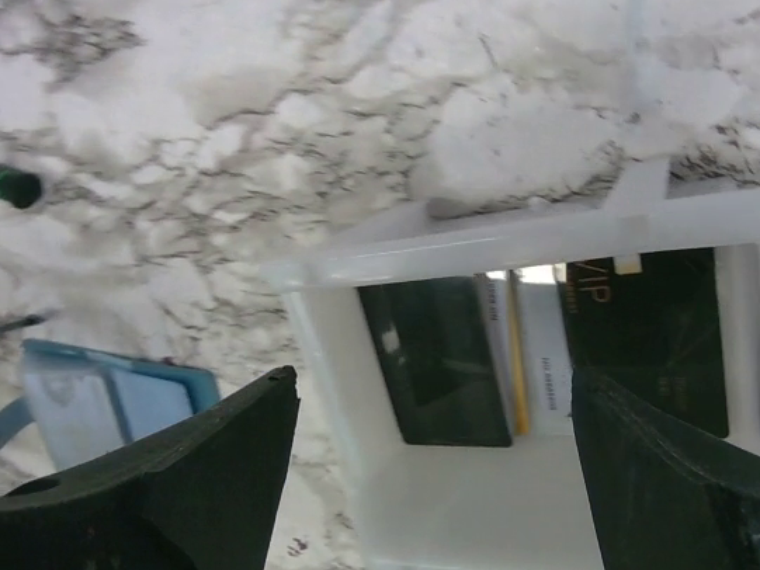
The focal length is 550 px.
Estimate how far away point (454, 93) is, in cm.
20.2
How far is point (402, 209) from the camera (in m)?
0.23
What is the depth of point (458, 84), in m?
0.20
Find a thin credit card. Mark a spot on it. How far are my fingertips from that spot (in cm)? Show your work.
Where the fingertips would meet: at (432, 379), depth ≈ 14.9 cm
Thin credit card: at (641, 320), depth ≈ 19.8 cm
Ahead = object depth − fingertip depth = 19.8 − 14.9 = 4.9 cm
Right of the fingertips ≈ 7.3 cm
Down from the fingertips ≈ -1.5 cm
Straight-line distance = √(ahead² + right² + down²) = √(4.9² + 7.3² + (-1.5)²) = 8.9 cm
